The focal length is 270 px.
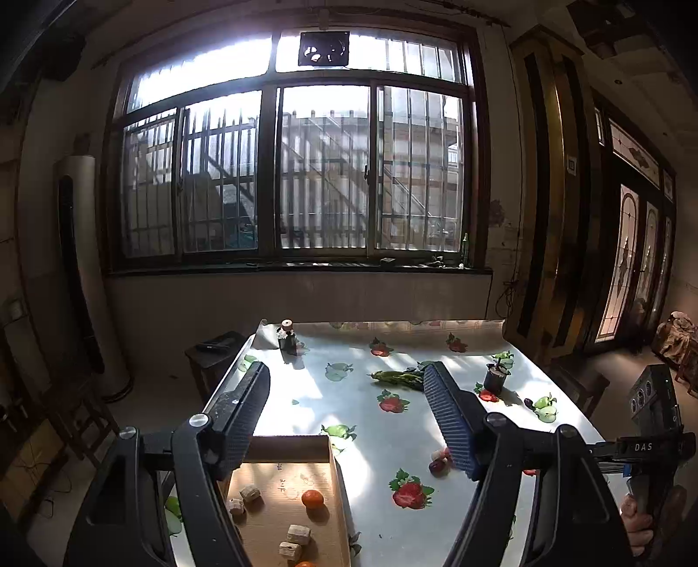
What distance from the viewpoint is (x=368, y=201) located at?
151.2 cm

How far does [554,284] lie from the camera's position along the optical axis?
47.55 inches

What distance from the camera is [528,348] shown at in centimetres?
143.6

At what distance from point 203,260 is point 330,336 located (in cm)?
116.4

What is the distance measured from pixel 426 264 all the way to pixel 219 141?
60.23 inches

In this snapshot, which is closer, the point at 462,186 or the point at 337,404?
the point at 337,404

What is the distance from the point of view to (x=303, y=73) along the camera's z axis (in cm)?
121.6

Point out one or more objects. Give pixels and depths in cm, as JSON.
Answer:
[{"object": "orange", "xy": [313, 498], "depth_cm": 33.3}, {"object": "small dark bottle", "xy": [288, 338], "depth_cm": 82.7}, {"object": "stool", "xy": [214, 349], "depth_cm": 130.0}]

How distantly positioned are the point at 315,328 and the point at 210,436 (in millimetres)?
846

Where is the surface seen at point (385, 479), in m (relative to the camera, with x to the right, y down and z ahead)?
(0.069, 0.337, 0.401)

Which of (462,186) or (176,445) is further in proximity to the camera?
(462,186)

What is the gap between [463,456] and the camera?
75 mm

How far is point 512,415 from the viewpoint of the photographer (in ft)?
1.71

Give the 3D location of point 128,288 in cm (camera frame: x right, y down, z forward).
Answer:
(-156.2, -3.9, 143.6)

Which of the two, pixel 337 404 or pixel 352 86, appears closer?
pixel 337 404

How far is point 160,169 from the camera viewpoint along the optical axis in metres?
1.36

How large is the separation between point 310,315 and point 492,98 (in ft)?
5.95

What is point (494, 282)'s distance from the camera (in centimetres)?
156.4
